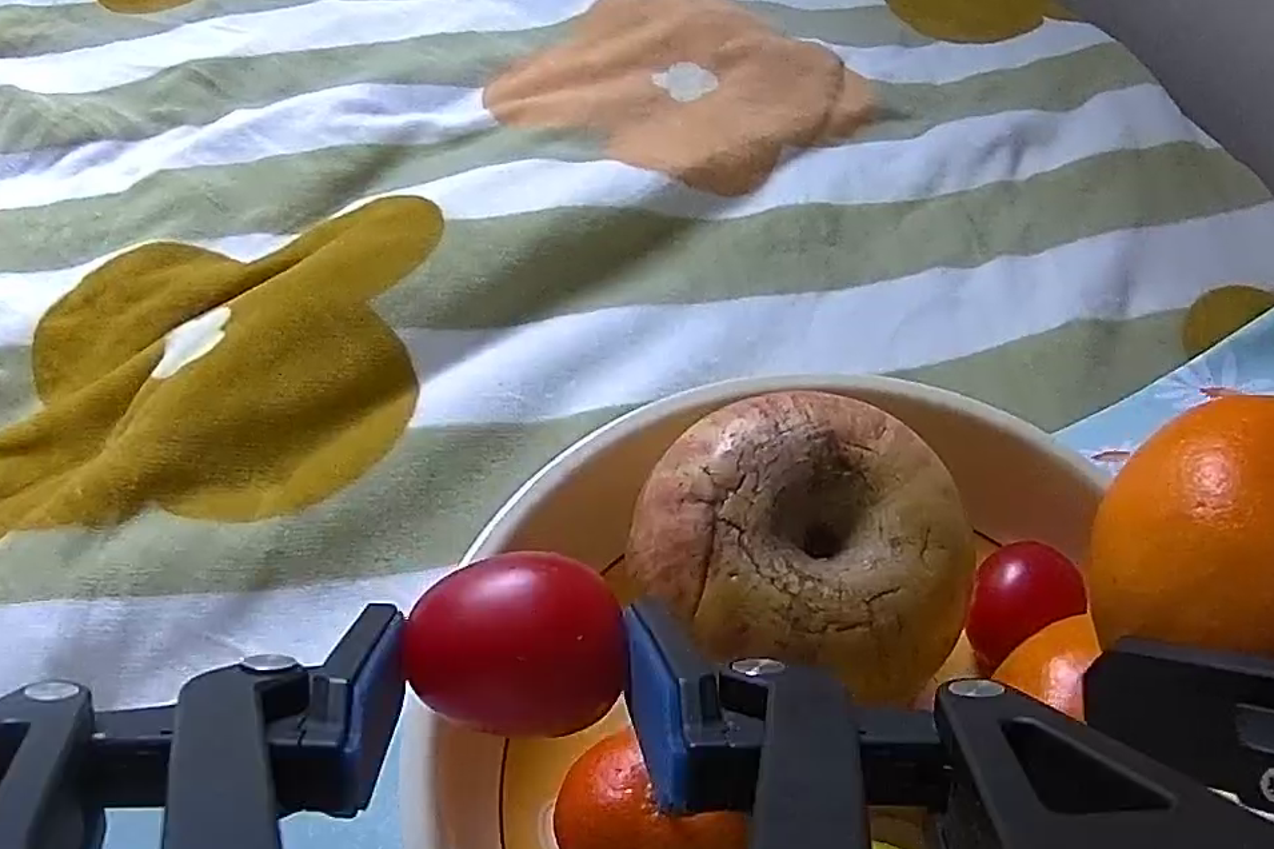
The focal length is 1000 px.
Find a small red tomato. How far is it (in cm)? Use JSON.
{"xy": [514, 642], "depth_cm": 13.7}
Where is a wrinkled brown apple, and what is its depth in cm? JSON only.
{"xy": [802, 527], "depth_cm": 18.2}
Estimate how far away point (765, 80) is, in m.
0.698
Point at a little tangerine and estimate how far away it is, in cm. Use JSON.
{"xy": [616, 841], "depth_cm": 17.2}
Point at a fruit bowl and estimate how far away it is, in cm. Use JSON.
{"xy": [476, 798], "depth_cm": 18.9}
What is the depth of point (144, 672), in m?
0.404
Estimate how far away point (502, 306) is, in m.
0.539
